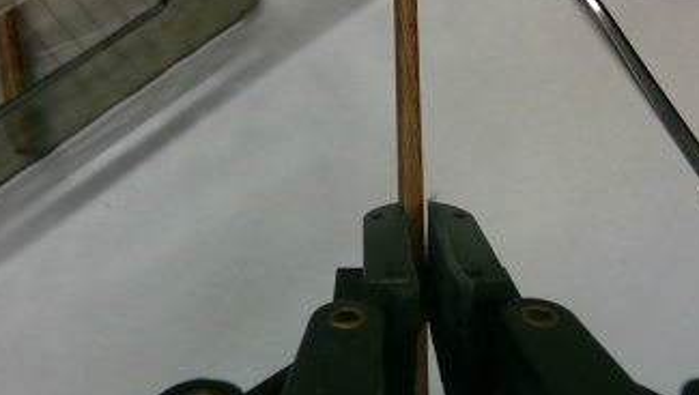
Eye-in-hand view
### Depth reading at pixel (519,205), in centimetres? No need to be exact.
18 cm

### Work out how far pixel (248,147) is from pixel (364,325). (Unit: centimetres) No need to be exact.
13 cm

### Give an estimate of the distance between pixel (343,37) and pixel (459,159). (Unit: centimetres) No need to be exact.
7 cm

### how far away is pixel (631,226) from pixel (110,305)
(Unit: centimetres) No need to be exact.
19 cm

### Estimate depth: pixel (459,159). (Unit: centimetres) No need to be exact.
18 cm

